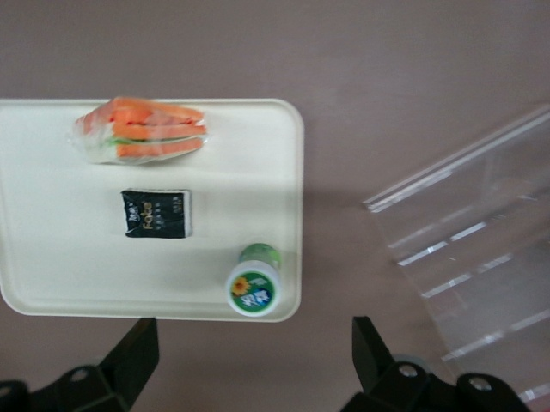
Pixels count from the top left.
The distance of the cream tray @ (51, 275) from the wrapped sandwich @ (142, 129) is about 26.2 centimeters.
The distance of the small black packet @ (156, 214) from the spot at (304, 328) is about 23.2 centimeters.
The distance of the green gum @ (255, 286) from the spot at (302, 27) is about 27.7 centimeters.
